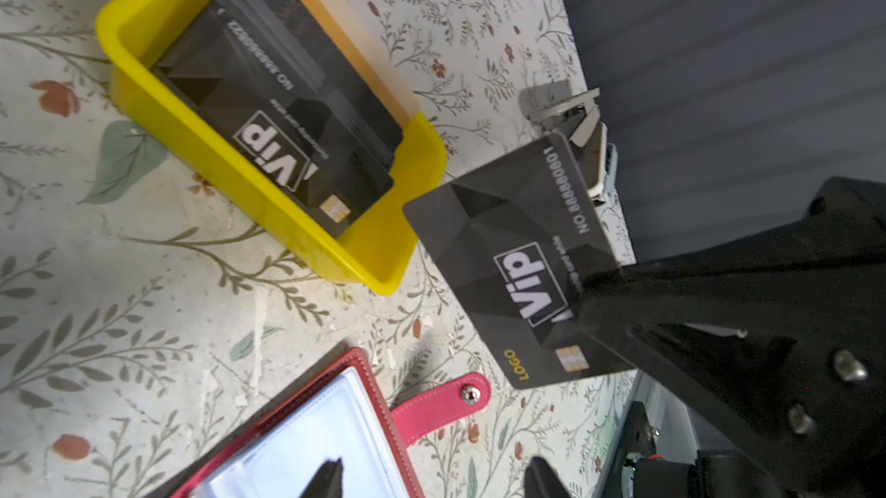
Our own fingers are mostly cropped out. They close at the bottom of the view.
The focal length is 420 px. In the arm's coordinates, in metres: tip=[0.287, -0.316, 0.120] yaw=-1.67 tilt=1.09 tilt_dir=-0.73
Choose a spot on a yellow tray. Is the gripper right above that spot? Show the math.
Yellow tray: pixel (151, 13)
Going straight down, the gripper lands at: (238, 449)
Gap right in the picture ≈ -0.061 m
Gap up in the picture ≈ 0.123 m
Picture right, in the arm's axes = (cos(yaw), sin(yaw)) = (cos(-1.67), sin(-1.67)) = (-0.099, -0.995)
Picture up, in the arm's axes = (-sin(yaw), cos(yaw)) = (0.995, -0.099)
Move = gap right * picture right + gap up * picture up = -0.061 * (-0.099, -0.995) + 0.123 * (0.995, -0.099) = (0.128, 0.049) m
New position = tip + move = (0.287, -0.316) + (0.128, 0.049) = (0.415, -0.267) m
Distance to move = sqrt(0.128^2 + 0.049^2) = 0.137 m
Lined up (within 0.02 m)? 0.137 >= 0.02, so no
